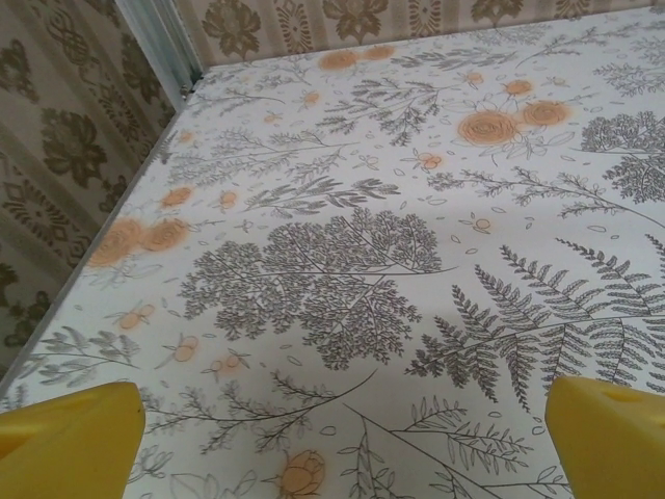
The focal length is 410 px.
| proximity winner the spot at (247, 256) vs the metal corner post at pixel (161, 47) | The spot at (247, 256) |
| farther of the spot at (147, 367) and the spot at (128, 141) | The spot at (128, 141) |
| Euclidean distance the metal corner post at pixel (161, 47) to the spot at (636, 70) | 459 millimetres |
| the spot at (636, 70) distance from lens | 298 millimetres |
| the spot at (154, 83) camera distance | 465 millimetres |
